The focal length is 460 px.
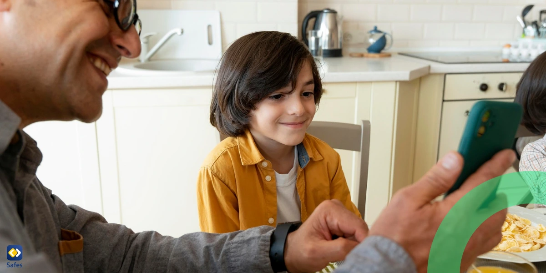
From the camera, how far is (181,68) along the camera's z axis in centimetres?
227

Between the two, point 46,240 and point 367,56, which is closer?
point 46,240

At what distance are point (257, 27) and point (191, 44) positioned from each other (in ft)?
1.11

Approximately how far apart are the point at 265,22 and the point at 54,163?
1.16 m

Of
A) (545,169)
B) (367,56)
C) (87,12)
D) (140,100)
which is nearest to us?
(87,12)

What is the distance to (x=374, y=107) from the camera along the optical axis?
1938 millimetres

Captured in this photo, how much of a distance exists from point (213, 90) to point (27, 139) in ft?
2.51

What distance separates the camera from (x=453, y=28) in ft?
9.03

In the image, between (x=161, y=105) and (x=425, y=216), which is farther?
(x=161, y=105)

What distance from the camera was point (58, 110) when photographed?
0.66 meters

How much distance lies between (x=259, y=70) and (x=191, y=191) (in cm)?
91

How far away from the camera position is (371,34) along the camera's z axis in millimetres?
2586

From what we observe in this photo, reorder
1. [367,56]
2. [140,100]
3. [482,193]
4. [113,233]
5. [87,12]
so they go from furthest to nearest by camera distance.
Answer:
[367,56], [140,100], [113,233], [87,12], [482,193]

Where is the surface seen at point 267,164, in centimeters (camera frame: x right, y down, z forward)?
(-2, 7, 123)

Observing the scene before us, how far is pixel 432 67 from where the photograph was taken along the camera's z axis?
2045 mm

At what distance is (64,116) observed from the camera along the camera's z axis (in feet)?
2.23

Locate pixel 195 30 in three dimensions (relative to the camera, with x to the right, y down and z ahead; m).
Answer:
(-0.38, -0.52, 2.27)

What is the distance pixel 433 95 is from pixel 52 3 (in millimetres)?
1825

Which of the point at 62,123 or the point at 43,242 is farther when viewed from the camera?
the point at 62,123

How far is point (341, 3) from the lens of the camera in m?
2.56

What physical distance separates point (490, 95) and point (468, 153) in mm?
1858

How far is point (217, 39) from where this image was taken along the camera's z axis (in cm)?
229

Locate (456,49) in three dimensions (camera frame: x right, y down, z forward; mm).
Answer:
(1107, -523, 2773)
